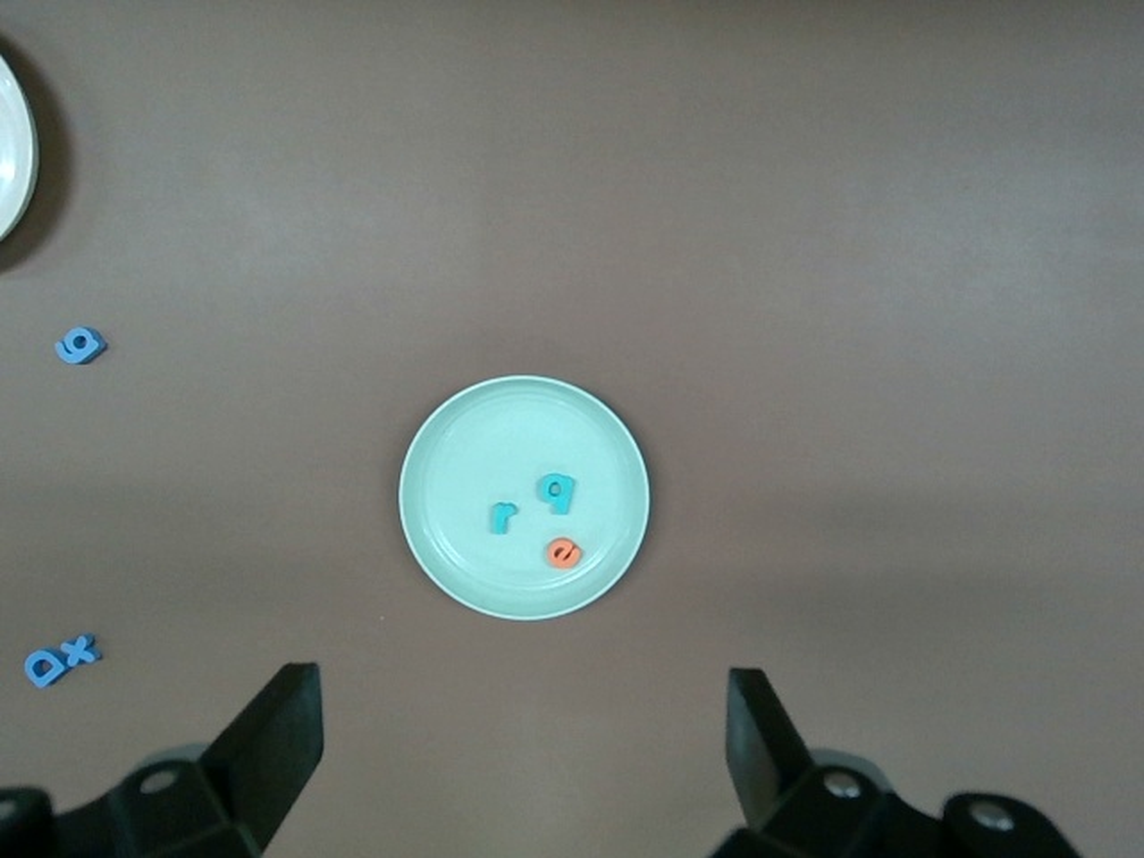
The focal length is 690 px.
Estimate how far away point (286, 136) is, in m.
0.537
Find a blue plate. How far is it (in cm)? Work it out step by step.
Location: (522, 496)
Endpoints: (406, 458), (641, 536)
Size in pixels = √((641 - 406)² + (536 - 458)²) = 248 px
Real size ≈ 19.7 cm
Depth = focal length · real size / size in pixels = 690 · 19.7 / 248 = 54.8 cm
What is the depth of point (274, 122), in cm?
53.5
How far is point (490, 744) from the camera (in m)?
0.607
